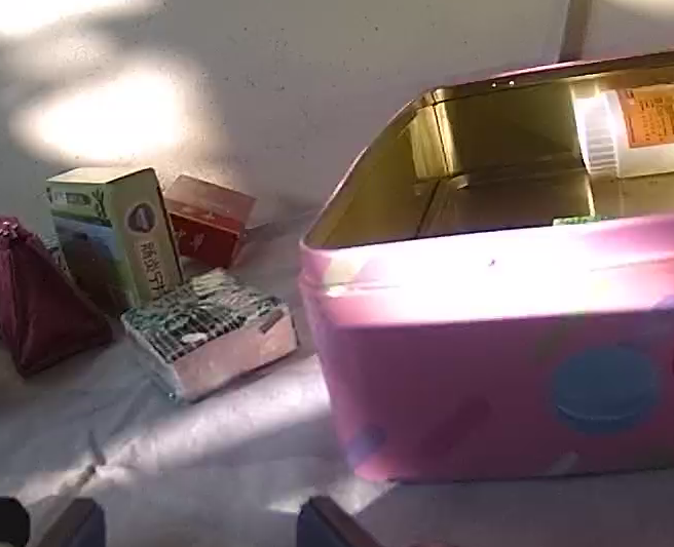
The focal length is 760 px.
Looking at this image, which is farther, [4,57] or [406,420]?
[4,57]

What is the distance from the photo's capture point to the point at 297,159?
536 millimetres

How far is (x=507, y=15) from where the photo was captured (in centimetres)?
47.4

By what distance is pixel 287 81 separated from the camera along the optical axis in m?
0.514

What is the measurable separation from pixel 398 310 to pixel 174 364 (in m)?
0.125

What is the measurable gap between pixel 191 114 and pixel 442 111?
0.181m

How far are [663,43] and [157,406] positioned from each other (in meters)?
0.394

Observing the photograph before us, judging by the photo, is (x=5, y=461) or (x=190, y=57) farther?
(x=190, y=57)

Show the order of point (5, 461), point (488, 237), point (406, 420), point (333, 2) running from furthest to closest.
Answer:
1. point (333, 2)
2. point (5, 461)
3. point (406, 420)
4. point (488, 237)

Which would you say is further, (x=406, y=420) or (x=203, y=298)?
(x=203, y=298)

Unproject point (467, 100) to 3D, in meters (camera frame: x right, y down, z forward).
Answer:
(0.084, -0.109, 0.470)

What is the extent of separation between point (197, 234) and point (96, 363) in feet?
0.380

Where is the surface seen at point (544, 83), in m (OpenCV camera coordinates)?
(0.131, -0.118, 0.457)

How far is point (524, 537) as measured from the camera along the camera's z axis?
0.185 meters

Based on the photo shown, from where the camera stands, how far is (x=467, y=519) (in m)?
0.197

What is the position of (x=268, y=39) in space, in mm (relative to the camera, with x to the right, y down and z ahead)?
(-43, -159, 503)

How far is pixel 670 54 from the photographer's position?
430mm

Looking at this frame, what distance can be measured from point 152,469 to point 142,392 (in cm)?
6.5

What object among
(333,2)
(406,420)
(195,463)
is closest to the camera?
(406,420)

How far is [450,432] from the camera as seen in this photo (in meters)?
0.205

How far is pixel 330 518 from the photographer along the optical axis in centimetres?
12.1

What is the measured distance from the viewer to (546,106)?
0.461m

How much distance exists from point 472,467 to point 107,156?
431mm
